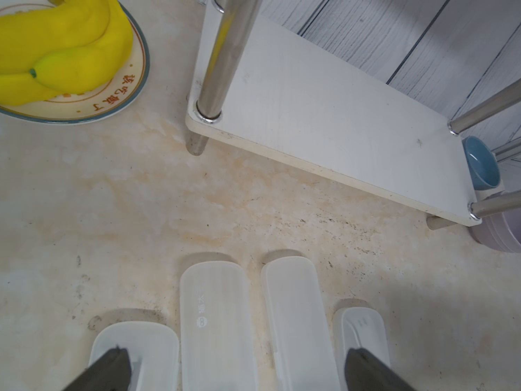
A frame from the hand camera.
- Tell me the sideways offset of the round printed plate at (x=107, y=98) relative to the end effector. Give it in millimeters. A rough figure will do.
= 138 to the left
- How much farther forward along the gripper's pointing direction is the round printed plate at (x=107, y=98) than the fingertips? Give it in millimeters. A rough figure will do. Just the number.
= 231
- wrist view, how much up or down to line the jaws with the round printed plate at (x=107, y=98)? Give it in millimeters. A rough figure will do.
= 85 up
